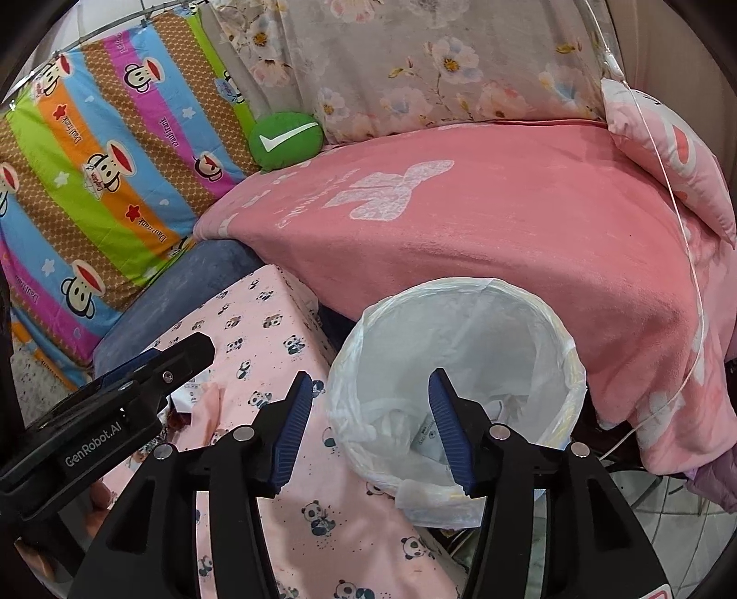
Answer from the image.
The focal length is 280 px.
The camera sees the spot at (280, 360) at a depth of 35.4 cm.
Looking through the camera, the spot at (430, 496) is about 17.3 cm away.
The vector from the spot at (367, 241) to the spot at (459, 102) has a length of 69.1 cm.
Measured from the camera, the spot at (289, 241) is 58.2 cm away.
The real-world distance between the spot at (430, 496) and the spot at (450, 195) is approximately 43.2 cm.
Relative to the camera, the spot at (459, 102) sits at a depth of 71.5 cm.
